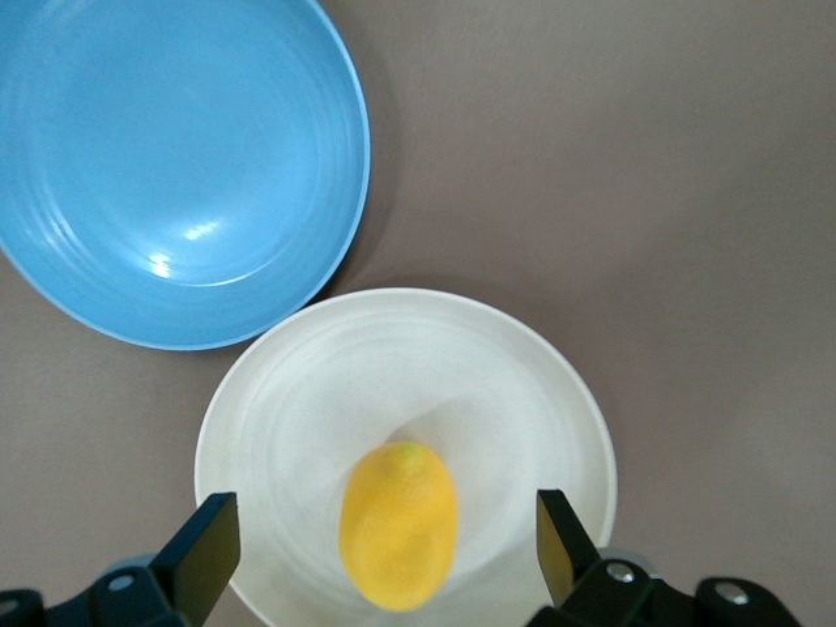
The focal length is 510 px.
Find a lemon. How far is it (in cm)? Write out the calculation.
Position in the image: (399, 525)
Endpoints: (338, 527), (457, 527)
Size in pixels = 457 - 338 = 119 px
Real size: about 5.8 cm
Distance from the camera = focal length * real size / size in pixels = 510 * 5.8 / 119 = 24.9 cm
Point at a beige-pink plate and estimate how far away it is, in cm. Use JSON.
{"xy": [523, 391], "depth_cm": 26.5}
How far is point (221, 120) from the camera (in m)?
0.251
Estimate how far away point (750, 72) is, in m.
0.250
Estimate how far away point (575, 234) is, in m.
0.269
